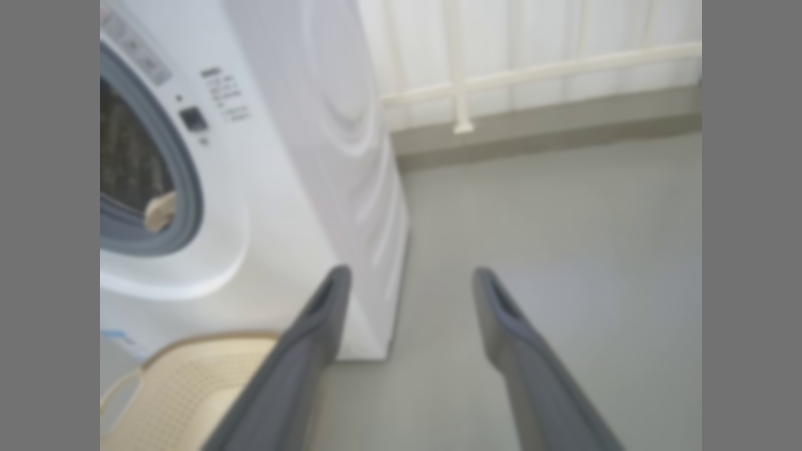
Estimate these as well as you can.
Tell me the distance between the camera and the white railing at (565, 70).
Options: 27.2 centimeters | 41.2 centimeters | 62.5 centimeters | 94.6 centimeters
94.6 centimeters
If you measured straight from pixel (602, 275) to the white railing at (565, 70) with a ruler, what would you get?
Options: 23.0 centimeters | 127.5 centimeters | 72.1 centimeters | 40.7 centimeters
72.1 centimeters
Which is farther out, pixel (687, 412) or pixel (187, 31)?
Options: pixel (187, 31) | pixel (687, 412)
pixel (687, 412)
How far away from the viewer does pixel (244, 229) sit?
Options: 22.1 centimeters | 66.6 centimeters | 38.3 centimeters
38.3 centimeters
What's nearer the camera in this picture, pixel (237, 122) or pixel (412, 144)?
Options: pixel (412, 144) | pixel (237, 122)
pixel (237, 122)
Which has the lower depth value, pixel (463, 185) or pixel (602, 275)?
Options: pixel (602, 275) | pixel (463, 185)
pixel (602, 275)
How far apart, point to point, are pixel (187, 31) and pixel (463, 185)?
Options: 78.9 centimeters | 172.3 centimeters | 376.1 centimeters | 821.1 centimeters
78.9 centimeters
